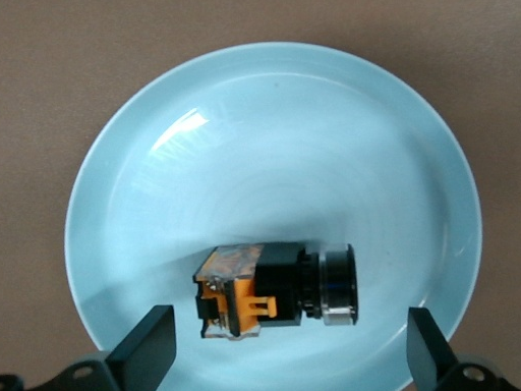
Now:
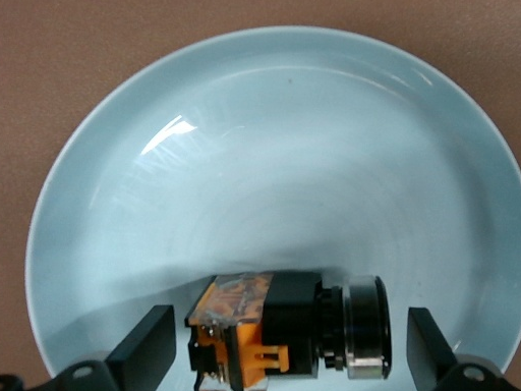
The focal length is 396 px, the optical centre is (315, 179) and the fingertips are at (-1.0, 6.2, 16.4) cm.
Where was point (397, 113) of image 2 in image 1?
[367, 112]
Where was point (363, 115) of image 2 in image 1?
[339, 113]
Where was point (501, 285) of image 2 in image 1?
[454, 255]
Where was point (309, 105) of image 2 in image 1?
[293, 105]
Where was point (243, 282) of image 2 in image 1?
[240, 251]
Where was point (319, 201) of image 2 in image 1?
[302, 184]
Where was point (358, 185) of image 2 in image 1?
[335, 171]
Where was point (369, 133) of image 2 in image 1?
[344, 128]
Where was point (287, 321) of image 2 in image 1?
[275, 278]
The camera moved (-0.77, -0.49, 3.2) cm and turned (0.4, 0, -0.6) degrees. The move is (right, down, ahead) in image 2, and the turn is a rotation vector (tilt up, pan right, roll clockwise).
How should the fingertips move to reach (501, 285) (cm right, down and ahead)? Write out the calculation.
Match in image 1: (454, 255)
Lens distortion: small
Corrected for the turn = (454, 255) rotated by (-0.4, 0, 0.6) degrees = (453, 259)
Parallax in x = 453 - 501 = -48 px
Pixels from centre = 453 - 315 = 138 px
Depth = (focal length × move right - pixels from centre × move ahead) / parallax = (396 × (-0.77) - 138 × 3.2) / (-48) = (-304.92 - 441.6) / (-48) = -746.52 / (-48) = 15.6 cm
Right of the camera = (x - centre x) × depth / focal length = (501 - 315) × 15.6 / 396 = 7.3 cm
Down from the camera = (y - centre y) × depth / focal length = (285 - 179) × 15.6 / 396 = 4.2 cm
Offset = (right, down, depth) - fingertips = (7.3, 4.2, 15.6) - (-1.0, 6.2, 16.4) = (8.3, -2.0, -0.8) cm
Between the fingers? no
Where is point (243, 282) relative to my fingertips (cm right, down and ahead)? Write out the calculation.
Match in image 1: (240, 251)
Lens distortion: small
Corrected for the turn = (240, 251) rotated by (-0.4, 0, 0.6) degrees = (239, 253)
Parallax in y = 253 - 282 = -29 px
Pixels from centre = 253 - 179 = 74 px
Depth = (focal length × move down - pixels from centre × move ahead) / parallax = (396 × (-0.49) - 74 × 3.2) / (-29) = (-194.04 - 236.8) / (-29) = -430.84 / (-29) = 14.9 cm
Right of the camera = (x - centre x) × depth / focal length = (243 - 315) × 14.9 / 396 = -2.7 cm
Down from the camera = (y - centre y) × depth / focal length = (282 - 179) × 14.9 / 396 = 3.9 cm
Offset = (right, down, depth) - fingertips = (-2.7, 3.9, 14.9) - (-1.0, 6.2, 16.4) = (-1.7, -2.3, -1.5) cm
Between the fingers? no
